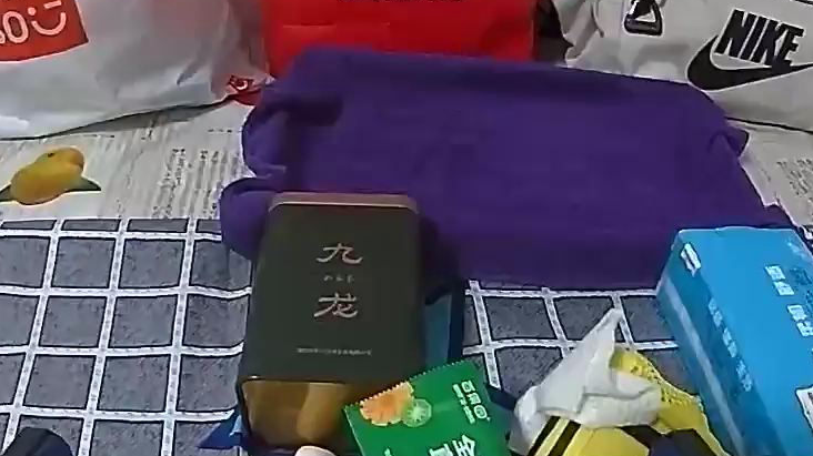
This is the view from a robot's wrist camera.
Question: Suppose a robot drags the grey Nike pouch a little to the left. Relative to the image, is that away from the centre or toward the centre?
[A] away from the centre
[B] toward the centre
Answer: [B]

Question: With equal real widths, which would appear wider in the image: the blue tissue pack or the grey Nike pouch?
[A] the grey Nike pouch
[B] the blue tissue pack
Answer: [B]

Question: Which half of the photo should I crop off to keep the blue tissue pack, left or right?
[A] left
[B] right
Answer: [A]

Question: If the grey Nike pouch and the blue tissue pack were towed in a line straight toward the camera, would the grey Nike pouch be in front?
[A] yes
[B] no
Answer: [B]

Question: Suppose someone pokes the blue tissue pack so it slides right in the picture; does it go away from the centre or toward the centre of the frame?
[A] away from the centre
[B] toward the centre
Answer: [A]

